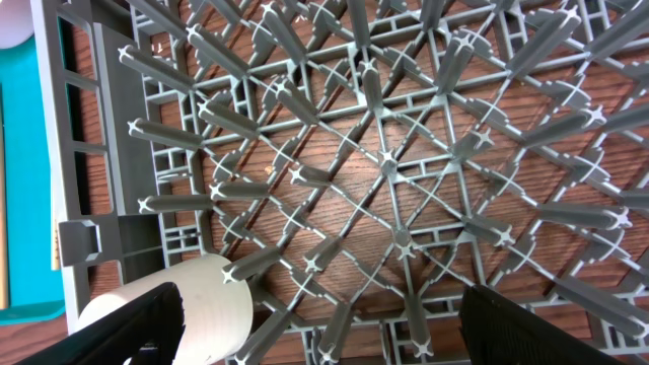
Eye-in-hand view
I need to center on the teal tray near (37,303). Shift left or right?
left
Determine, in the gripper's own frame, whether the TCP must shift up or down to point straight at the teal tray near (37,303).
down
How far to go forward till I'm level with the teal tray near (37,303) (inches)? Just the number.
7.1
